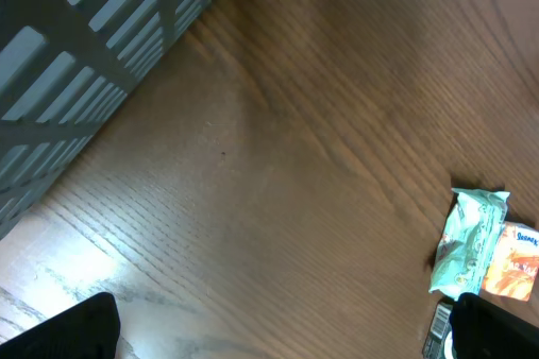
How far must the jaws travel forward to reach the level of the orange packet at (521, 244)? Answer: About 0.219m.
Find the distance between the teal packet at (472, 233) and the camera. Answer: About 0.331m.
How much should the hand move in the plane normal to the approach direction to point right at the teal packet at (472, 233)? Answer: Right: 0.184m; down: 0.109m.
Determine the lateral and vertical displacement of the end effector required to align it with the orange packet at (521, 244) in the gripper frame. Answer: Right: 0.244m; down: 0.130m.
